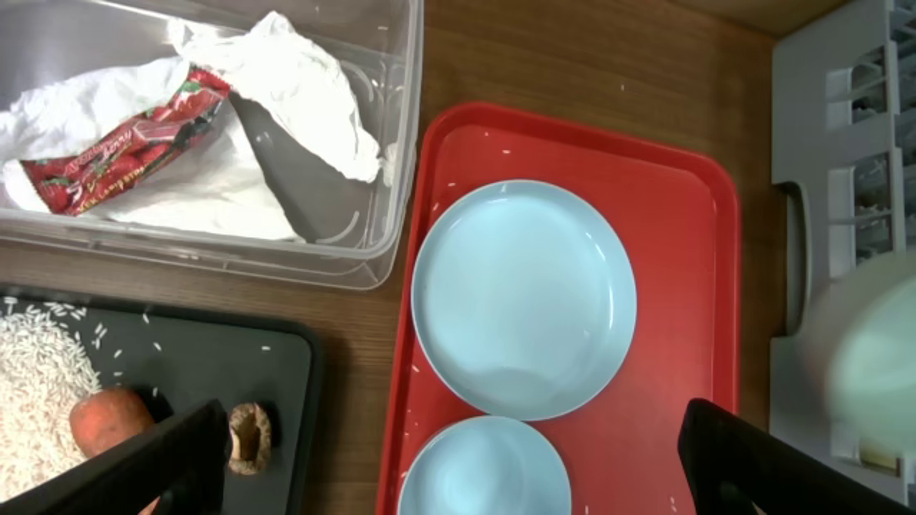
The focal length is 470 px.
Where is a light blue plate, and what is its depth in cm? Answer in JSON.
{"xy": [523, 292], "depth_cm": 37.4}
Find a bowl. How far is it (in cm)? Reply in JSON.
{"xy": [488, 469], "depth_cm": 34.3}
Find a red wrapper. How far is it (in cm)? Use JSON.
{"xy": [80, 179], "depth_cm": 27.8}
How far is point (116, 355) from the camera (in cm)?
30.3
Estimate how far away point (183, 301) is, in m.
0.32
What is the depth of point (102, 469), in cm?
6.4
